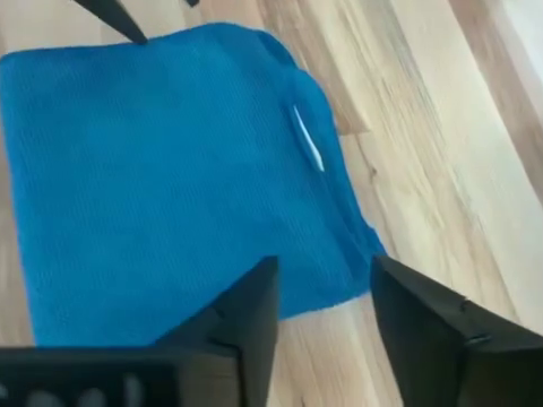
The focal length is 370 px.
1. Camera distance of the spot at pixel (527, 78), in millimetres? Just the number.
237
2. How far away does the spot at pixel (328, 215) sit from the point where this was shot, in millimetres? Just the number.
169
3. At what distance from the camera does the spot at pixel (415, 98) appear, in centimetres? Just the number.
21.7
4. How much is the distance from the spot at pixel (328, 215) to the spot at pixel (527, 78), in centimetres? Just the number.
18.3
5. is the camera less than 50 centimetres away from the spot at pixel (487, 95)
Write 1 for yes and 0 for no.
1
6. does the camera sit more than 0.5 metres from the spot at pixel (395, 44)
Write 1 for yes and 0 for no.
0
